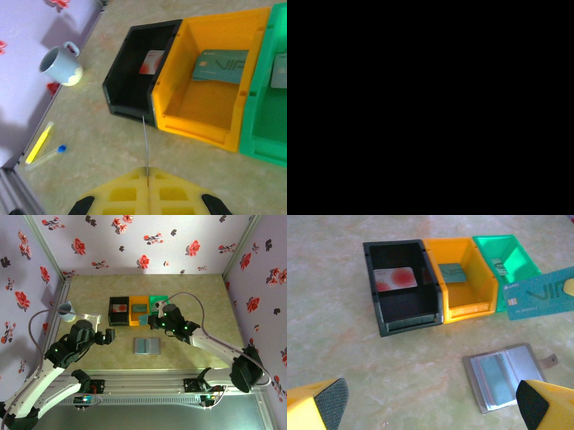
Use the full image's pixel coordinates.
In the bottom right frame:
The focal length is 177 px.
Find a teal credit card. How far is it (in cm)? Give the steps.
Location: (540, 300)
Endpoints: (537, 275), (544, 315)
Size in pixels = sqrt((544 - 537)^2 + (315 - 275)^2) = 41 px
Real size ≈ 5.3 cm
Distance from the camera = focal length * real size / size in pixels = 177 * 5.3 / 41 = 22.9 cm
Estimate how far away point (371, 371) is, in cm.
30.8
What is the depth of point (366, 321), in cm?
35.0
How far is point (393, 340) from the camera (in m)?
0.341
